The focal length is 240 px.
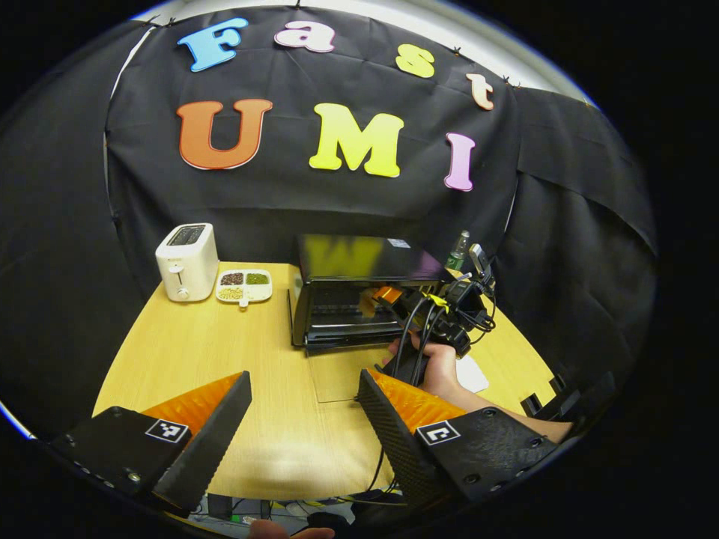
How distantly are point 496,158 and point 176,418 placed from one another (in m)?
1.328

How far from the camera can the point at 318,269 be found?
0.405 metres

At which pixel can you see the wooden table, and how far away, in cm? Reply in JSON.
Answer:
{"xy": [254, 359], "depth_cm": 40.1}

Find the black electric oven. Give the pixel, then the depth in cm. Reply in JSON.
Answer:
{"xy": [359, 288], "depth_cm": 40.9}

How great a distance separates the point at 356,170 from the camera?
30.67 inches

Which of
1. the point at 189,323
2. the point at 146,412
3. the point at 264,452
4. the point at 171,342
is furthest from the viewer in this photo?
the point at 189,323

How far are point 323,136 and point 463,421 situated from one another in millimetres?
841

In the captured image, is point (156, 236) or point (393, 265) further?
point (156, 236)

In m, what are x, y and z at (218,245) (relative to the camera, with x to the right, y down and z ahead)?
(-0.483, -0.098, 0.722)

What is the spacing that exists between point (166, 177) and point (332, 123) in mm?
580

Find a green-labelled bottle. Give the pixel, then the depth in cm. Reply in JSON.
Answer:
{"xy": [456, 251], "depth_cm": 80.2}

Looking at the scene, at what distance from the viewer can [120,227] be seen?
0.494 meters

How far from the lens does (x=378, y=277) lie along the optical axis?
423 millimetres

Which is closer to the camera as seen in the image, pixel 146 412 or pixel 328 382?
pixel 146 412

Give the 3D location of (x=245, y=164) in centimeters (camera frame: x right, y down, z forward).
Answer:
(-34.3, -38.8, 62.9)

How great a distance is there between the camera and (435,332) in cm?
29.6

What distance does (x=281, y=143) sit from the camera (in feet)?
2.094

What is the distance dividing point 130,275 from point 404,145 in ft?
3.803

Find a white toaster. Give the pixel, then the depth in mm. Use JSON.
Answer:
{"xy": [186, 262], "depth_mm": 425}

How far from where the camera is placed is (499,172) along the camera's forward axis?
956mm

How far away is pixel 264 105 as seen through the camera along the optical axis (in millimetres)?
541
